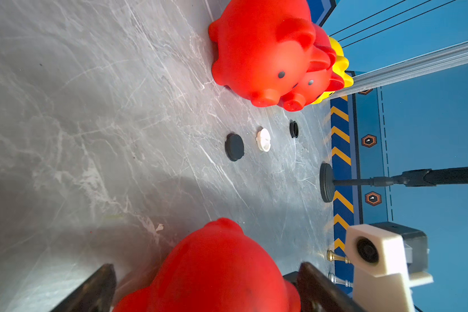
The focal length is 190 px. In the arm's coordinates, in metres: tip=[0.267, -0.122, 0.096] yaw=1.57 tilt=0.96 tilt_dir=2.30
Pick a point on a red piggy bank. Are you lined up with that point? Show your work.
Red piggy bank: pixel (263, 32)
Spot straight below the gripper: (132, 242)
Error right in the image ~ 0.082 m
Error up in the image ~ 0.176 m
Image right, in the arm's axes = (cos(yaw), sin(yaw)) = (cos(1.57), sin(1.57)) = (0.001, 1.000)
Image up, in the arm's axes = (-sin(yaw), cos(yaw)) = (-1.000, 0.001)
Move = error right * image right + error up * image up = 0.082 * (0.001, 1.000) + 0.176 * (-1.000, 0.001) = (-0.176, 0.082) m
Target = tip + move = (0.267, -0.122) + (-0.176, 0.082) = (0.091, -0.040) m
Distance to move = sqrt((-0.176)**2 + 0.082**2) = 0.194 m
Lined up (within 0.02 m)? 0.194 >= 0.02, so no
